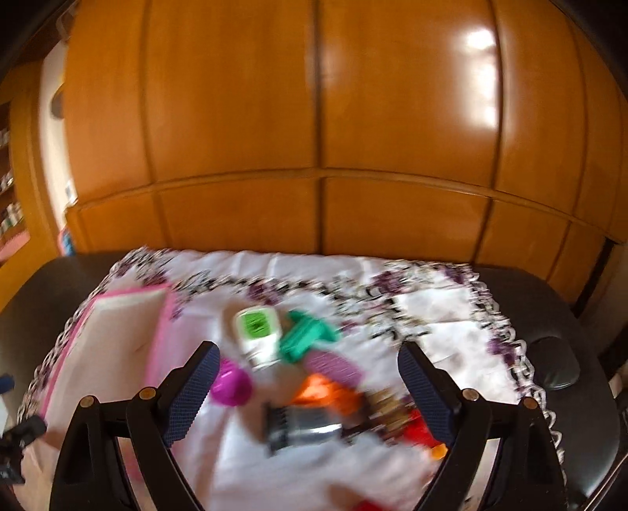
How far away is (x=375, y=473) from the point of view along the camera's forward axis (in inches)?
6.54

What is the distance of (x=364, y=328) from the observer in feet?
1.07

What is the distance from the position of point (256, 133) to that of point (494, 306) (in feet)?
1.79

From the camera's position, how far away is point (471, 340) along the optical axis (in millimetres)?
290

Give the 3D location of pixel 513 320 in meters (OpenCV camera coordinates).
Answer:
(0.367, 0.081, 0.310)

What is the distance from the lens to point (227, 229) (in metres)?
0.51

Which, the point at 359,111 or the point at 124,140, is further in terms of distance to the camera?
the point at 124,140

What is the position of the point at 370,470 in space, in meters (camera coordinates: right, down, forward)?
(0.059, 0.186, 0.169)

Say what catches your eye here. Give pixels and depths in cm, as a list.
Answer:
- magenta cap (232, 387): 23.2 cm
- cylinder (302, 429): 17.6 cm

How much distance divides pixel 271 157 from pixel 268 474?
0.48 meters

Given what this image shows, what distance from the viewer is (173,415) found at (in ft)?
0.20

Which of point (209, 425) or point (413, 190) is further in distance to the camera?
point (413, 190)

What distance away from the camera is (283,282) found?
40.8 cm

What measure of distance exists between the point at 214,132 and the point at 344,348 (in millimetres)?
449

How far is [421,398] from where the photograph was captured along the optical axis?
0.08m

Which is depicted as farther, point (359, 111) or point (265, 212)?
point (265, 212)

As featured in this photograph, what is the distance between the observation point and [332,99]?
0.34m

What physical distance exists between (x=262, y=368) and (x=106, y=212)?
64.5 cm
